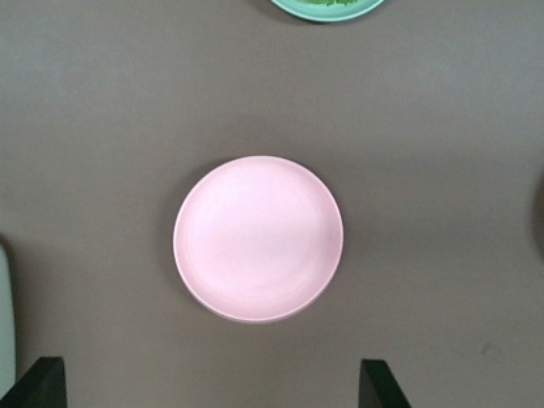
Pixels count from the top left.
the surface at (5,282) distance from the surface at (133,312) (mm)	148
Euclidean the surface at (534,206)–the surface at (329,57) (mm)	326
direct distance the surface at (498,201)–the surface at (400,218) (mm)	129
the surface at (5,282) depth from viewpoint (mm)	555
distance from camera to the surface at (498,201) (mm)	654
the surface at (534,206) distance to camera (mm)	662
